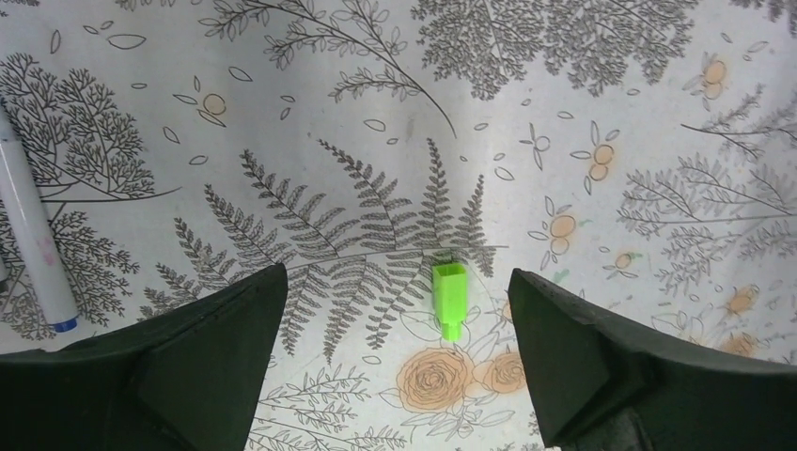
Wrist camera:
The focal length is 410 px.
Determine if the end effector, advanced 9 cm along its pointing direction, would still be short of the flowered cloth located at (395, 113).
no

Check: the green cap located at (450, 299) lies to the left of the end effector?
no

The green cap located at (450, 299) — how far ahead of the fingertips along the approach axis?
about 0.9 cm

